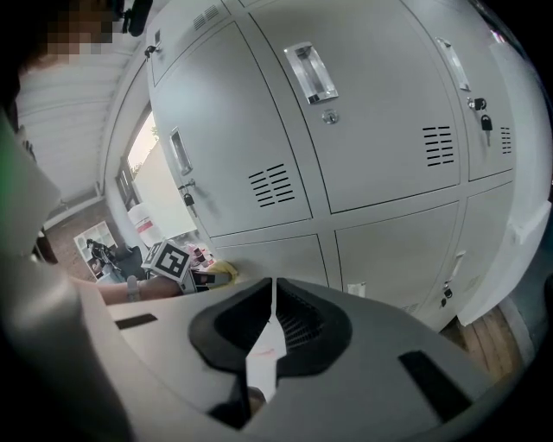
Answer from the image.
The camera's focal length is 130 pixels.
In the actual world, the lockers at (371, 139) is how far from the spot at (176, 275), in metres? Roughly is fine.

0.39 m

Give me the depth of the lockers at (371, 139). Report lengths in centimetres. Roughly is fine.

14 cm

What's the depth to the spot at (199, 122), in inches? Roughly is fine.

8 in

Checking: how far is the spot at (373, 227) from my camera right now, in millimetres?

193 mm

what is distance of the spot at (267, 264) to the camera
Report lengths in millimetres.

296 mm

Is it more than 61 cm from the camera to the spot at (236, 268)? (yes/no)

no

